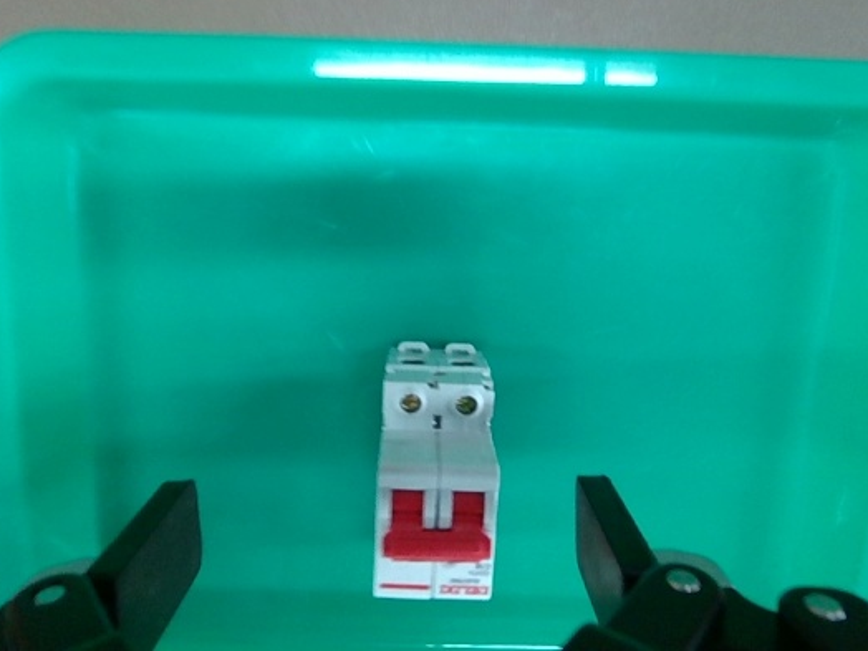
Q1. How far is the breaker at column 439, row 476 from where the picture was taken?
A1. Roughly 18.7 cm.

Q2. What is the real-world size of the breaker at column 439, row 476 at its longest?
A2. Roughly 8.2 cm.

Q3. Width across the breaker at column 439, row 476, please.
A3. Roughly 3.6 cm.

